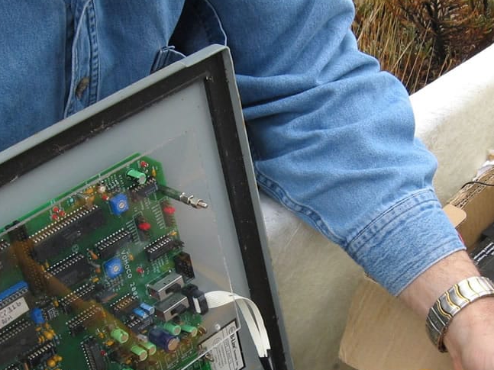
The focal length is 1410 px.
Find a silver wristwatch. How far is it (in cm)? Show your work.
Position in the image: (456, 304)
Edges: (426, 332), (489, 278)
Span in pixels = √((489 - 426)² + (332 - 278)²) = 83 px
Real span ≈ 6.1 cm
Distance from the camera = focal length · real span / span in pixels = 1410 · 6.1 / 83 = 103.6 cm
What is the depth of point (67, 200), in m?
0.915
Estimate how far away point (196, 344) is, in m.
1.017
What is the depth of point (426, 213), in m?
1.068
